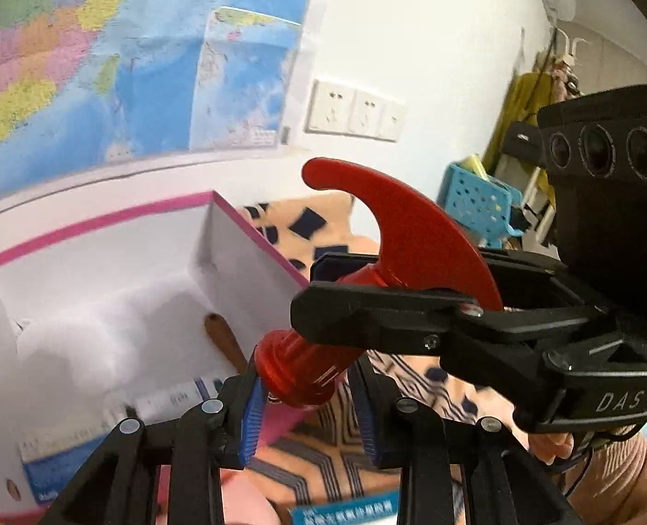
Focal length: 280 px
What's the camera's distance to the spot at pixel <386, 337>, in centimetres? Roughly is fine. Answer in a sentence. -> Seen from the camera, the spot at pixel <386, 337> lies at a depth of 7 cm.
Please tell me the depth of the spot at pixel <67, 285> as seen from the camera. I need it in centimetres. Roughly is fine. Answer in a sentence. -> Measured from the camera, the spot at pixel <67, 285> is 22 cm away.
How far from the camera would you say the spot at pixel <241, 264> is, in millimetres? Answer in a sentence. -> Seen from the camera, the spot at pixel <241, 264> lies at a depth of 296 mm.
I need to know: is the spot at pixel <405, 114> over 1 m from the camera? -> nope
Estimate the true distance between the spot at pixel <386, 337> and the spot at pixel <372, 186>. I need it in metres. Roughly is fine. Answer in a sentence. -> A straight line from the spot at pixel <386, 337> to the spot at pixel <372, 186> would be 0.04 m long.
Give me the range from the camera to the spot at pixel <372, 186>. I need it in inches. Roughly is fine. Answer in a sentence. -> Relative to the camera, the spot at pixel <372, 186> sits at a depth of 3 in.
